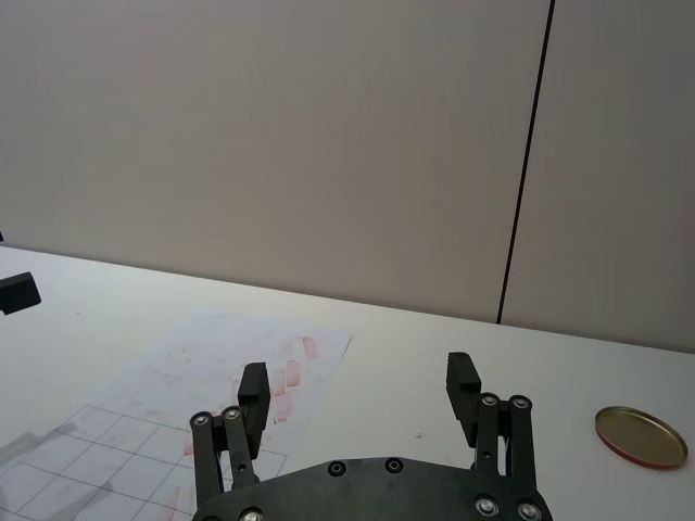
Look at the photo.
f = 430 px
1. Seen from the camera, which is farther off, the spot at column 66, row 383 or the spot at column 33, row 479?
From the camera's viewpoint, the farther of the spot at column 66, row 383 and the spot at column 33, row 479 is the spot at column 66, row 383.
2. From where this photo was taken, how far away is the spot at column 581, row 437?
By my estimate, the spot at column 581, row 437 is 14.3in from the camera.
3. What is the distance between the spot at column 414, row 449 and the spot at column 66, row 383, measured point to point?
The estimated distance from the spot at column 66, row 383 to the spot at column 414, row 449 is 13.3in.
4. So is the spot at column 498, row 342 further from the camera than 10in, would you say?
Yes
5. Is the spot at column 414, row 449 or the spot at column 205, row 279 the nearer one?
Looking at the spot at column 414, row 449 and the spot at column 205, row 279, what sits nearer the lens is the spot at column 414, row 449.
6. The spot at column 498, row 342 is how far from the spot at column 581, row 437?
The estimated distance from the spot at column 498, row 342 to the spot at column 581, row 437 is 5.6in.
7. How distant is the spot at column 73, row 35 from the spot at column 205, row 279?
The segment joining the spot at column 205, row 279 and the spot at column 73, row 35 has a length of 14.1in.
